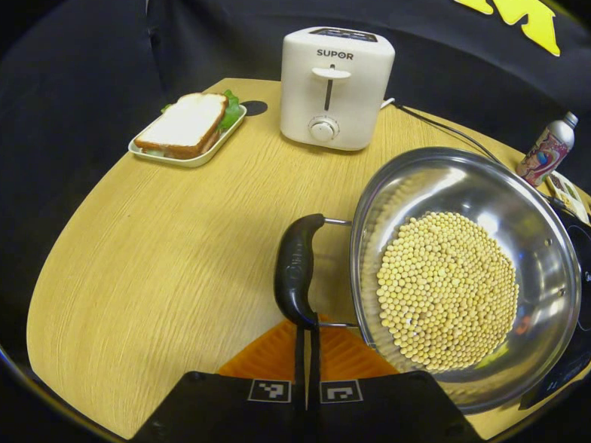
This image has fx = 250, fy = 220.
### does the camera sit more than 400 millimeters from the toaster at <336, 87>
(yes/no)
no

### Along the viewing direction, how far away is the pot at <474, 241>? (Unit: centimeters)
20.9

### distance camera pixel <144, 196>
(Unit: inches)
9.5

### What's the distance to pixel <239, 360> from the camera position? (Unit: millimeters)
90

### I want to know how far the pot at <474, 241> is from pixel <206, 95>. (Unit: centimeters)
41.8

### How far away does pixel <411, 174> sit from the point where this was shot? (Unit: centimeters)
20.1

